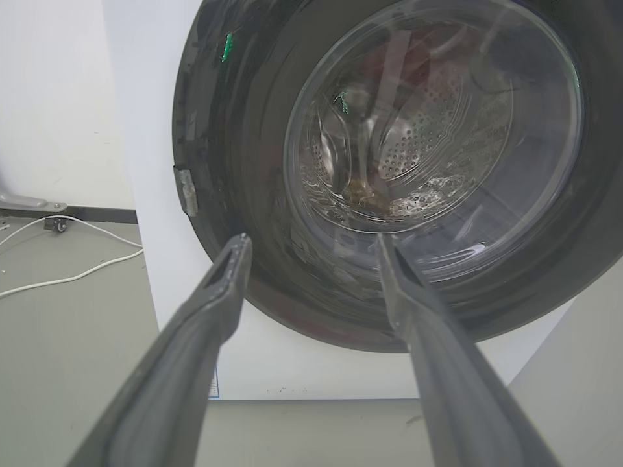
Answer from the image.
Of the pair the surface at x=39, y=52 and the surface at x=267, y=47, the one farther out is the surface at x=39, y=52.
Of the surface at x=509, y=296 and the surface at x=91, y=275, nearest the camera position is the surface at x=509, y=296.
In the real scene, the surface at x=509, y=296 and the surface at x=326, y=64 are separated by 35 cm, point to point.
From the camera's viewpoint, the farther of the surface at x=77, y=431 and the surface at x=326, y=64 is the surface at x=77, y=431.
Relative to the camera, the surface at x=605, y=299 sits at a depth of 93 cm.
